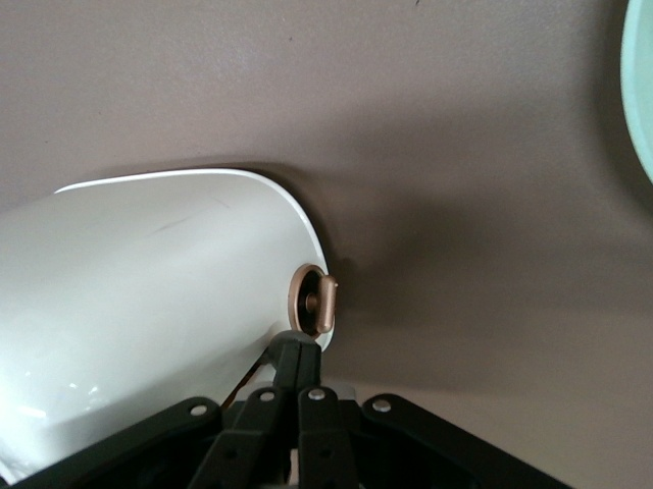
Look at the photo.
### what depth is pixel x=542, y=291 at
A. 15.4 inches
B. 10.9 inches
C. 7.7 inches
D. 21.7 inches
C. 7.7 inches

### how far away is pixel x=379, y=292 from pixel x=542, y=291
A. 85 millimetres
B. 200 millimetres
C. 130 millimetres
A. 85 millimetres

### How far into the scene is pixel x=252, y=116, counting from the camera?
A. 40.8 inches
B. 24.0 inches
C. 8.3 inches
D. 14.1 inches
C. 8.3 inches

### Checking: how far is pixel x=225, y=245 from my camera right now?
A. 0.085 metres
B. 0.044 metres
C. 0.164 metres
C. 0.164 metres

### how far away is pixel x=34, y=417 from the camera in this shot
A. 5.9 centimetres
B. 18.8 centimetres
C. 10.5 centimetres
C. 10.5 centimetres

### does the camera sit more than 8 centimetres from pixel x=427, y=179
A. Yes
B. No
A. Yes

